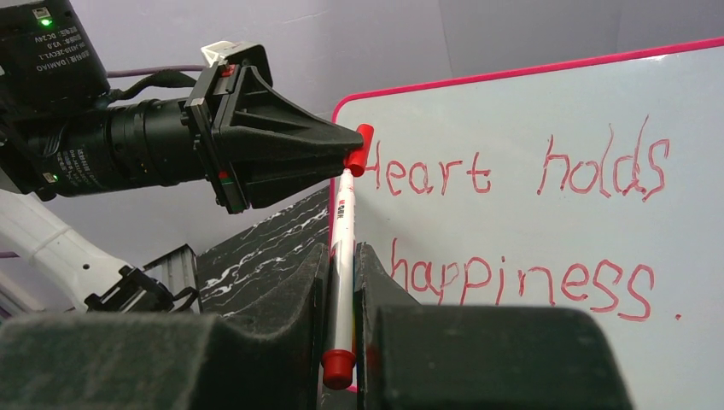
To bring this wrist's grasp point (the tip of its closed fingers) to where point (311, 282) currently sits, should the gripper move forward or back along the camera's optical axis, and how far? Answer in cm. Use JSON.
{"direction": "back", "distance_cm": 4.7}

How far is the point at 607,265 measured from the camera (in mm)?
263

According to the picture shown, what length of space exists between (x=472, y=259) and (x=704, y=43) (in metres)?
0.210

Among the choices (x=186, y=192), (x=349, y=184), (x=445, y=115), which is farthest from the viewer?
(x=186, y=192)

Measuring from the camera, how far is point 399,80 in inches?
33.93

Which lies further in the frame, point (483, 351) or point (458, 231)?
point (458, 231)

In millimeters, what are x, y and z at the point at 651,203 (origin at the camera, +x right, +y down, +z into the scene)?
(197, -4, 251)

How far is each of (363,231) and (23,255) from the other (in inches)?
15.05

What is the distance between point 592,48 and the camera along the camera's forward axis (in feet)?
1.950

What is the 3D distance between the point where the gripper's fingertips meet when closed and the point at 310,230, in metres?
0.553

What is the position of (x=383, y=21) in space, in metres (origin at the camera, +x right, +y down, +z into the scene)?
(0.045, -0.403, 0.793)

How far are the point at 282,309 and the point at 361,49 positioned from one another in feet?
2.619

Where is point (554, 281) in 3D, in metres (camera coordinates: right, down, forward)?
(0.146, 0.055, 0.280)

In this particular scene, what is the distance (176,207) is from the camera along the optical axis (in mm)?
745

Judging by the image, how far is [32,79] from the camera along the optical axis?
0.202 meters

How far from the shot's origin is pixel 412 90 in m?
0.341

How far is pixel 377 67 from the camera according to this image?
0.824 m

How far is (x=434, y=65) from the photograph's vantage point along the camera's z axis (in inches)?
34.93

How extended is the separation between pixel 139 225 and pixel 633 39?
0.906 m

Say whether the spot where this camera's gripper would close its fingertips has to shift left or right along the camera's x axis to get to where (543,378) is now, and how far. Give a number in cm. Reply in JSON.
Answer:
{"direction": "right", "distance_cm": 2.3}

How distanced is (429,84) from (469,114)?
47 millimetres

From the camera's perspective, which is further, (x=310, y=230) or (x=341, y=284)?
(x=310, y=230)

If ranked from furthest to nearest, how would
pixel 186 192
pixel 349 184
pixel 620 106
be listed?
pixel 186 192
pixel 620 106
pixel 349 184

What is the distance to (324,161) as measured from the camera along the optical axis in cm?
23.0

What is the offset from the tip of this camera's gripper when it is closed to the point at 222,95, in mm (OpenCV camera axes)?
(-83, -91, 89)

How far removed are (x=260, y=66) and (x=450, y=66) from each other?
0.715 meters

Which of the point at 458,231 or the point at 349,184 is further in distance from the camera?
the point at 458,231
